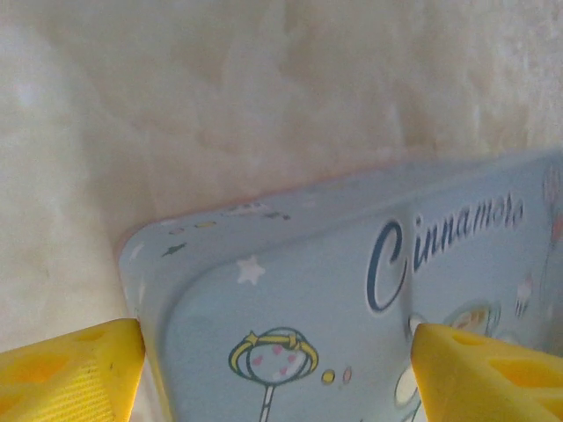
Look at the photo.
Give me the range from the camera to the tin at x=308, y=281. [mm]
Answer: It's about 71 mm away.
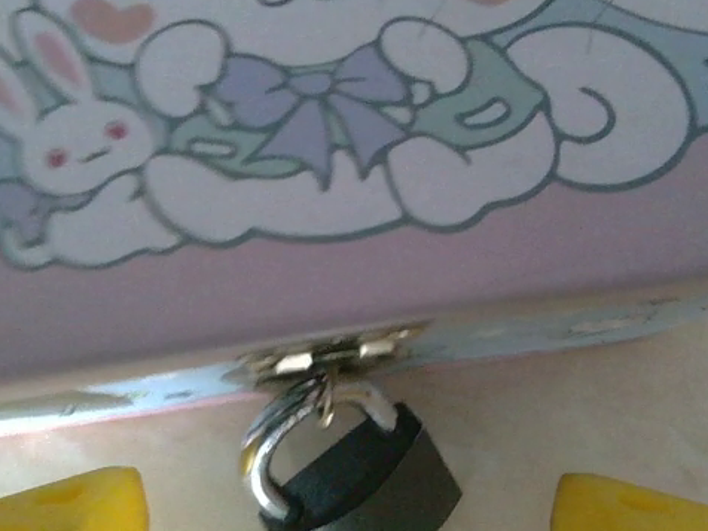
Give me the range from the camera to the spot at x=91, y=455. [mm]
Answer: It's about 121 mm away.
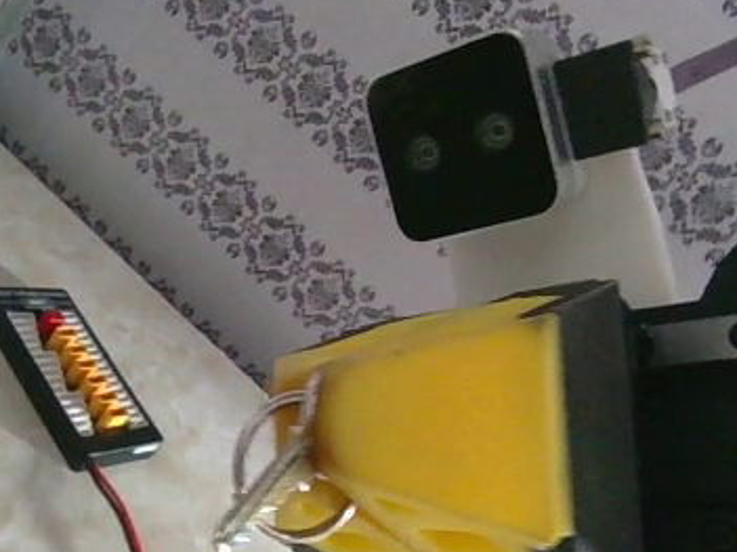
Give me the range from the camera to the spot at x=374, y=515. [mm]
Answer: It's about 118 mm away.
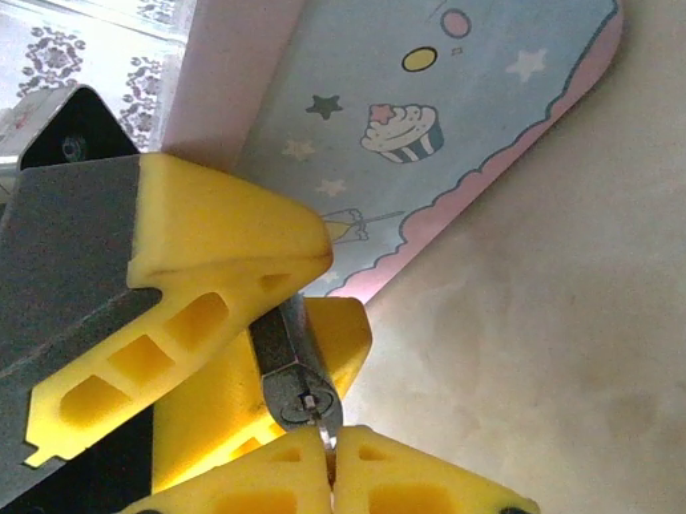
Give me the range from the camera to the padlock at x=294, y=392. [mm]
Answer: It's about 97 mm away.
